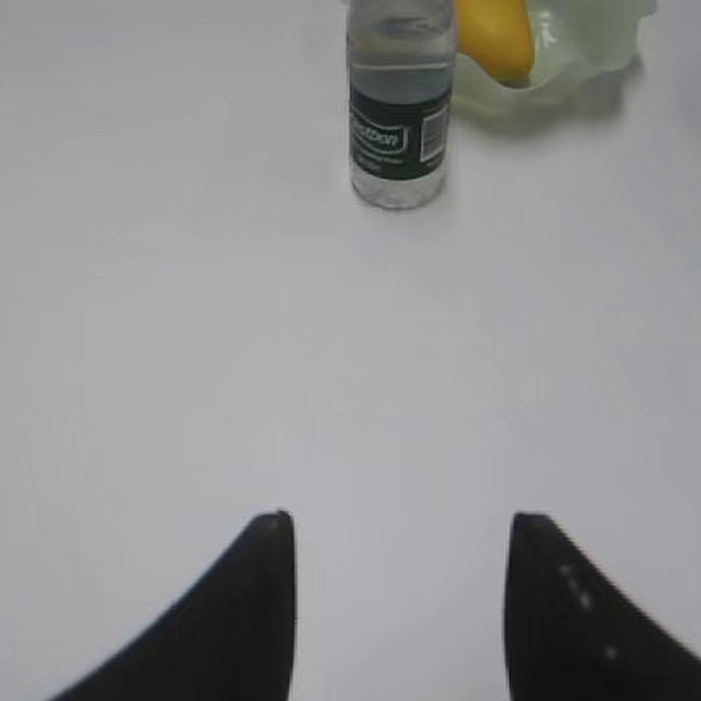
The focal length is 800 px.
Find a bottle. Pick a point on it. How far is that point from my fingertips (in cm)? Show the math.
Where the fingertips would meet: pixel (401, 594), depth ≈ 12.0 cm
Bottle: pixel (402, 39), depth ≈ 40.8 cm
Ahead = object depth - fingertip depth = 40.8 - 12.0 = 28.8 cm
Right of the fingertips ≈ 0.7 cm
Down from the fingertips ≈ -19.7 cm
Straight-line distance = sqrt(ahead^2 + right^2 + down^2) = sqrt(28.8^2 + 0.7^2 + (-19.7)^2) = 34.9 cm
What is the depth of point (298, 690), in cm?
32.3
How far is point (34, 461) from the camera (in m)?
0.380
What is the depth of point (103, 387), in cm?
40.6
